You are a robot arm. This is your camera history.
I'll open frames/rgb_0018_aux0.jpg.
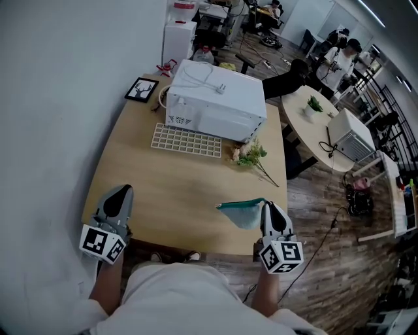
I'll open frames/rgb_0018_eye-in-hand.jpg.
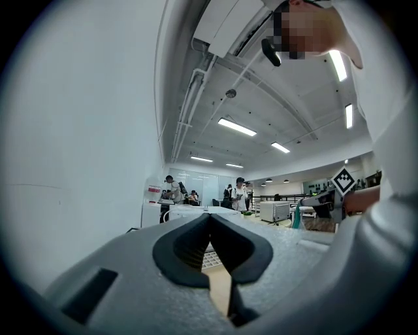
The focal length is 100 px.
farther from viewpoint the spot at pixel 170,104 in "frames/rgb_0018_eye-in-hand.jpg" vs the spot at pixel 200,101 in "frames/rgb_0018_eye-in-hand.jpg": spot at pixel 200,101 in "frames/rgb_0018_eye-in-hand.jpg"
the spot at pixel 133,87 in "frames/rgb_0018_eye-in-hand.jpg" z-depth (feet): 1.5
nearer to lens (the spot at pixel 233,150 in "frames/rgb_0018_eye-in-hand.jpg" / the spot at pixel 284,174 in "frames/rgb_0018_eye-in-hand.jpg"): spot at pixel 284,174 in "frames/rgb_0018_eye-in-hand.jpg"
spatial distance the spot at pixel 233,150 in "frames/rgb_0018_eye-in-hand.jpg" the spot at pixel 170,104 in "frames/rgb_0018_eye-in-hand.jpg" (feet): 14.5
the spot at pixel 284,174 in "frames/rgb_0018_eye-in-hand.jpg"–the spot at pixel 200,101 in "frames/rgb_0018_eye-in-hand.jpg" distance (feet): 16.5
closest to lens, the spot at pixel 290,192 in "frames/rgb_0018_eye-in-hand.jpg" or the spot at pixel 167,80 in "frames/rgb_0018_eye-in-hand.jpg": spot at pixel 167,80 in "frames/rgb_0018_eye-in-hand.jpg"
